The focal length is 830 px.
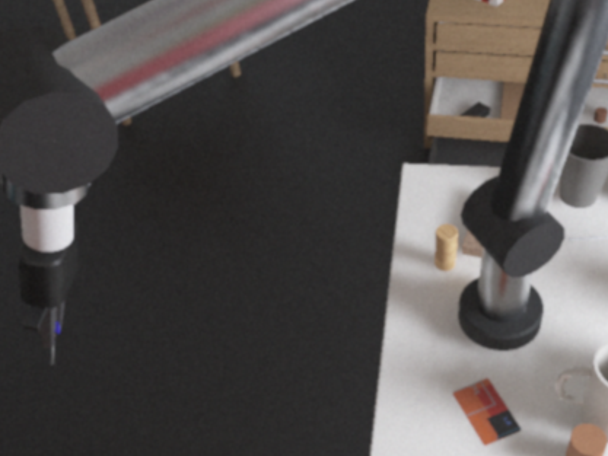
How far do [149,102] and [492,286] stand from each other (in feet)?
1.905

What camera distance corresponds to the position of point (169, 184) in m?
2.325

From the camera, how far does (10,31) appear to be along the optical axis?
2.031 ft

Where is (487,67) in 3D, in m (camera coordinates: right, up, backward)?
(0.459, 0.400, -2.074)

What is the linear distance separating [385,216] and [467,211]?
1148mm

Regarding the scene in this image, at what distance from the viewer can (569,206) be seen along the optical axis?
1.277m

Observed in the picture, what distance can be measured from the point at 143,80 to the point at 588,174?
0.804 meters

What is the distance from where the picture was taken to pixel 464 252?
1.227m

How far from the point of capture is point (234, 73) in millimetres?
2633

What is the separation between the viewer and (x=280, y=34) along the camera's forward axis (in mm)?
640

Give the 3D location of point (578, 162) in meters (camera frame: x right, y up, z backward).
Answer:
(0.398, 0.095, -1.196)

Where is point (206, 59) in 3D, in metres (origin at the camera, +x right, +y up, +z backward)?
(-0.072, 0.125, -0.617)

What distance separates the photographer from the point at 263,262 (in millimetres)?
2091

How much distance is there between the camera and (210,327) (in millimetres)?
1968

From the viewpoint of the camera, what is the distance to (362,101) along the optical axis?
2.496 meters
